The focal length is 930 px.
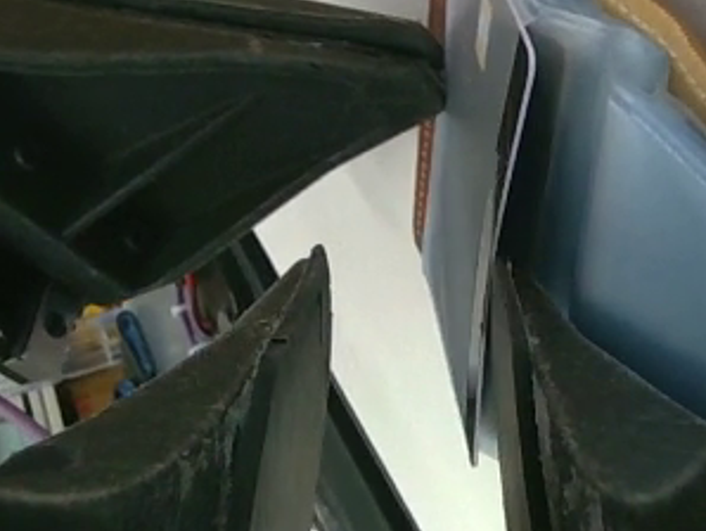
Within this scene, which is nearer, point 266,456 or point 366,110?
point 266,456

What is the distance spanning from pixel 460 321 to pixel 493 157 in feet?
0.147

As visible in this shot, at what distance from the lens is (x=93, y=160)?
190 mm

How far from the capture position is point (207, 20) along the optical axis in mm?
177

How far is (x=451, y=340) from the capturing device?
19.8 centimetres

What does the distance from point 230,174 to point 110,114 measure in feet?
0.089

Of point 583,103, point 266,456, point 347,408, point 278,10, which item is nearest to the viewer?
point 266,456

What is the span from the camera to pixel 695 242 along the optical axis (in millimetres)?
111

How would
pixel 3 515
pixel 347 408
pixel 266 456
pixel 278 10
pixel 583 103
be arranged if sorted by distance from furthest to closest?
pixel 347 408 > pixel 278 10 > pixel 583 103 > pixel 266 456 > pixel 3 515

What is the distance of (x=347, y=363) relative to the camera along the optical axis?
329 millimetres

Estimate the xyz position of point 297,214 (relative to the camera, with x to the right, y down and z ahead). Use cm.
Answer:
(-1.9, -1.9, 33.6)

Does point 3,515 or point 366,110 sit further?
point 366,110

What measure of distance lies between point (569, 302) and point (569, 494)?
3.25 inches

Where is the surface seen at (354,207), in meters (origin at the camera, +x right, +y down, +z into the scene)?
(0.001, -0.017, 0.277)

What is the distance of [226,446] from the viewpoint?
0.278 ft

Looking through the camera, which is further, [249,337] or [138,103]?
[138,103]

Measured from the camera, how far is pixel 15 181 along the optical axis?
7.15 inches

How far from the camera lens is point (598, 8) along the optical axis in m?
0.130

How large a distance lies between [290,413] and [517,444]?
0.089 ft

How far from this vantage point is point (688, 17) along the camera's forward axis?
0.124 metres

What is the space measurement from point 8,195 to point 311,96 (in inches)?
2.34

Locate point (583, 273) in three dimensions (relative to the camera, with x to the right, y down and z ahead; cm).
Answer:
(3.4, 0.1, 13.5)

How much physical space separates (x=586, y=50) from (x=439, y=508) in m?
0.189
